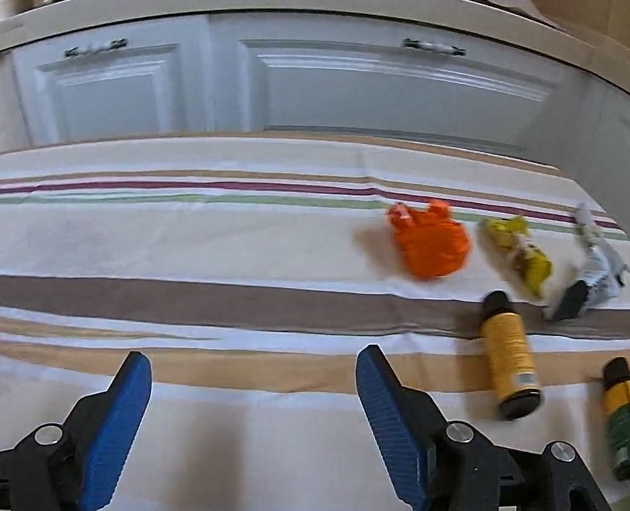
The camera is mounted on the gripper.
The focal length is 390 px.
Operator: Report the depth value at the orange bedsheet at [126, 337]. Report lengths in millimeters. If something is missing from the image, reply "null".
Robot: null
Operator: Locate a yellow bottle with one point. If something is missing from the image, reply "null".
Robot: [511, 360]
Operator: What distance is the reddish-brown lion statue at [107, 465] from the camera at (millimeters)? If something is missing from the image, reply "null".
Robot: null
